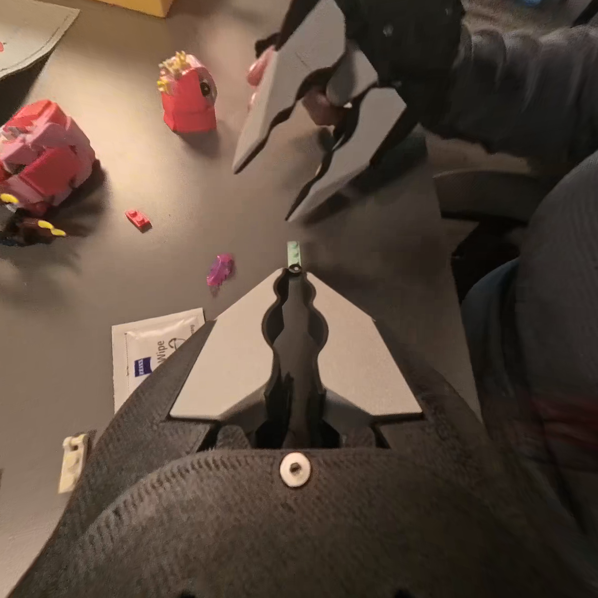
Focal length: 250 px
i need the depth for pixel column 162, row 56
251 mm

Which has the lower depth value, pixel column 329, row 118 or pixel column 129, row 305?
Pixel column 129, row 305

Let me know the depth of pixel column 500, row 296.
252 mm

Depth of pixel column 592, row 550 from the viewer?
162 mm

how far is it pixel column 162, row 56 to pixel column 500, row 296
415 mm

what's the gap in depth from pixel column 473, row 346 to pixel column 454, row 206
92 mm

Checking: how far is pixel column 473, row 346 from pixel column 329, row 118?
253 mm

